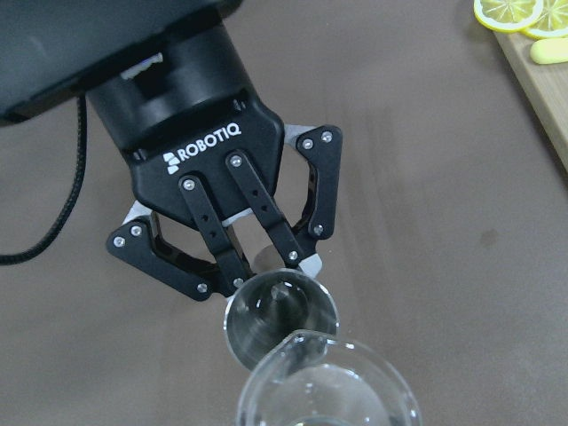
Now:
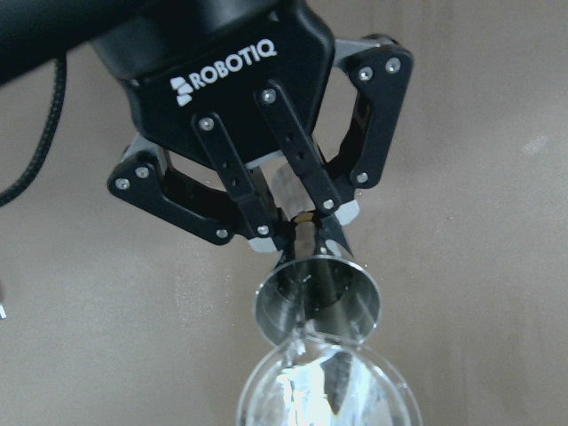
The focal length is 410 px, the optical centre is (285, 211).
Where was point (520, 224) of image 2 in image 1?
[500, 317]
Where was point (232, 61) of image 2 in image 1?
[209, 139]
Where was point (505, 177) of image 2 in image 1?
[473, 272]
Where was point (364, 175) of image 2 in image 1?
[319, 227]
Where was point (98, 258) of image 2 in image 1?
[87, 382]
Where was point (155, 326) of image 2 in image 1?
out of view
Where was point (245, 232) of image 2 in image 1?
[223, 288]
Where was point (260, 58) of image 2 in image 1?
[229, 136]
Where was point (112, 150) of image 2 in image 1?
[114, 272]
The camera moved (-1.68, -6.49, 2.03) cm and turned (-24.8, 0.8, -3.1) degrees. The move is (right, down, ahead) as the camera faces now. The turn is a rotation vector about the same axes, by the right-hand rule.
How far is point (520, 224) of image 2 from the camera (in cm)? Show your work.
Match in image 1: (500, 317)
Lens distortion: small
Corrected for the turn = (500, 317) rotated by (24.8, -0.8, 3.1) degrees = (487, 148)
Disparity in y = 148 − 224 = -76 px
Pixels from centre = 148 − 211 = -63 px
Depth = (focal length × move down − pixels from centre × move ahead) / disparity = (410 × (-6.49) − (-63) × 2.03) / (-76) = (-2660.9 − (-127.89)) / (-76) = -2533.01 / (-76) = 33.3 cm
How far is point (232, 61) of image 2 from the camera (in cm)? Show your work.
Match in image 1: (209, 139)
Lens distortion: small
Corrected for the turn = (209, 139) rotated by (24.8, -0.8, 3.1) degrees = (197, -80)
Disparity in y = -80 − 61 = -141 px
Pixels from centre = -80 − 211 = -291 px
Depth = (focal length × move down − pixels from centre × move ahead) / disparity = (410 × (-6.49) − (-291) × 2.03) / (-141) = (-2660.9 − (-590.73)) / (-141) = -2070.17 / (-141) = 14.7 cm
